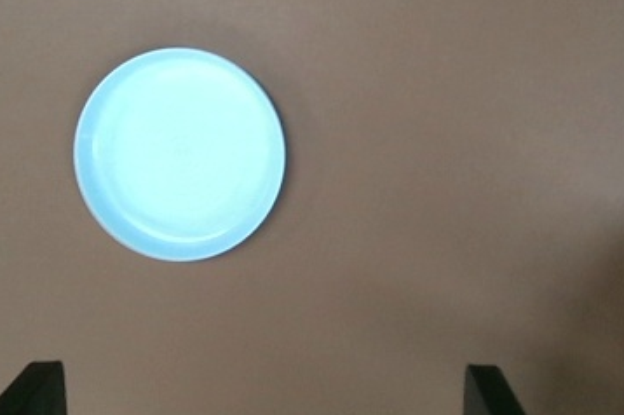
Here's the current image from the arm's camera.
20 in of clearance, enough for the blue plate? Return JSON. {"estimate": true}
